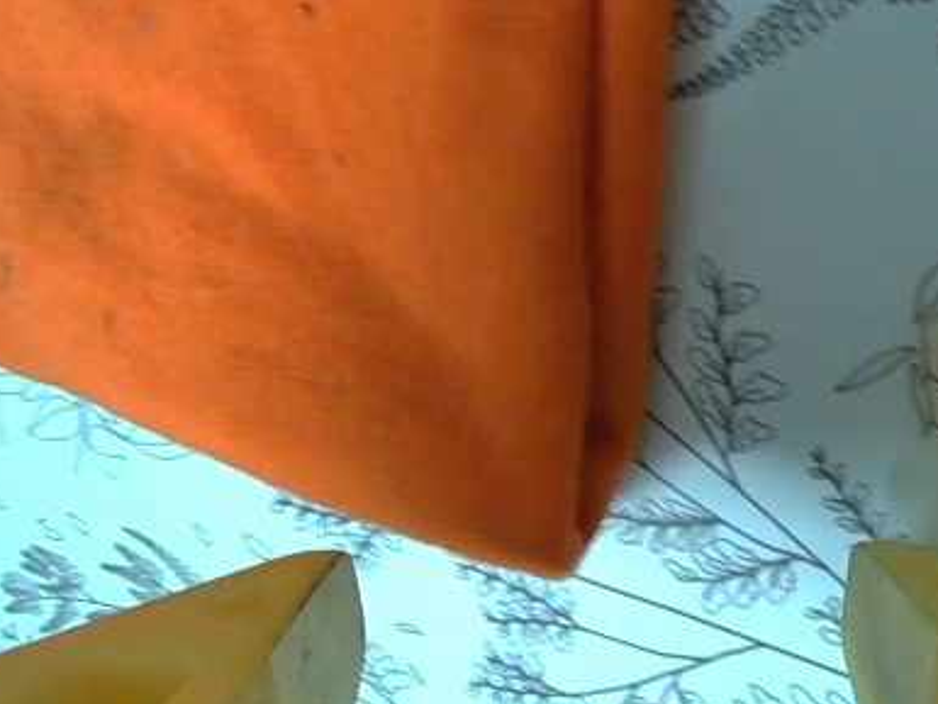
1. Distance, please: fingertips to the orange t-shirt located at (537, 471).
1.8cm
